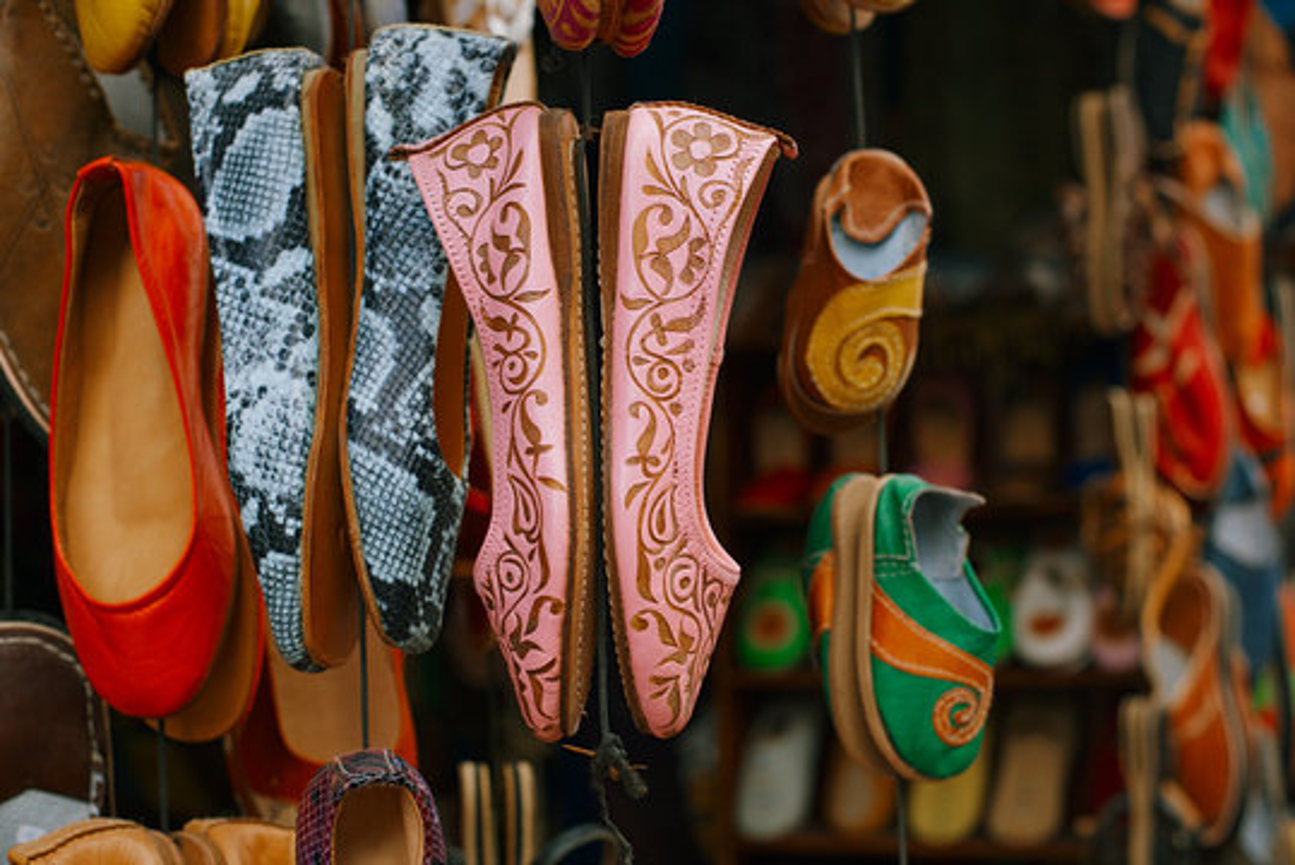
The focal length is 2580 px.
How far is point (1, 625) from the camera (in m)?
1.133
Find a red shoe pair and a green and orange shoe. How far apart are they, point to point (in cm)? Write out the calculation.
Red shoe pair: at (147, 460), depth ≈ 108.3 cm
Green and orange shoe: at (921, 628), depth ≈ 109.6 cm
Difference in the image plane ≈ 33.4 cm
Depth difference = 109.6 − 108.3 = 1.3 cm
Straight-line distance = √(difference in the image plane² + depth difference²) = √(33.4² + 1.3²) = 33.4 cm
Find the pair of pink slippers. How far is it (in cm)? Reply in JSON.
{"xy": [645, 388], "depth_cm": 94.7}
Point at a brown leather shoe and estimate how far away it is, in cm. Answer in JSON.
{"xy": [856, 294], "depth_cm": 113.0}
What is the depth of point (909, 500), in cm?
110.0
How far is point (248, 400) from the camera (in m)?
0.998
